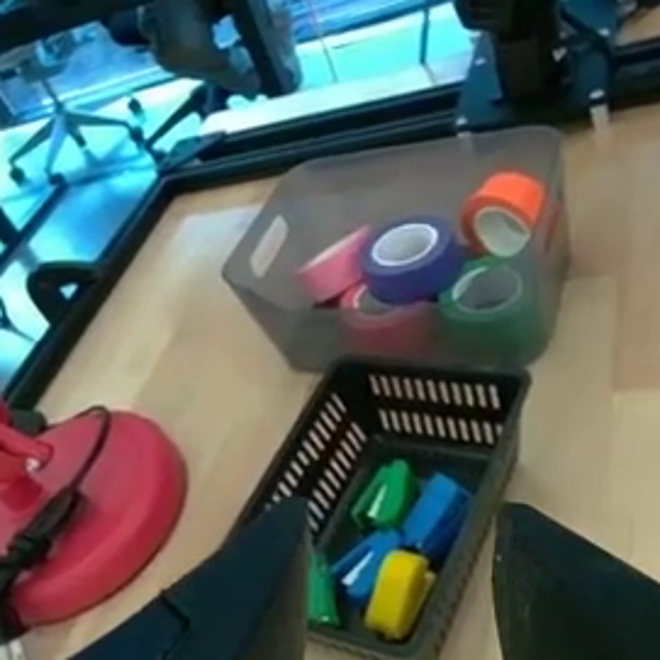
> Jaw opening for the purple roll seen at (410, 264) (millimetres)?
62 mm.
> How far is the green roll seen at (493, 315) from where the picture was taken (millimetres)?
452 mm.
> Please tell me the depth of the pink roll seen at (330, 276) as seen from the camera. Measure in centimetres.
52.8 cm.
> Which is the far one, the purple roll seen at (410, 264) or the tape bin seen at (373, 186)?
The tape bin.
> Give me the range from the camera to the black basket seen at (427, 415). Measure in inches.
16.8 in.
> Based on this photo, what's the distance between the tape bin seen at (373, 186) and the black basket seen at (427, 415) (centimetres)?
21.1 cm.
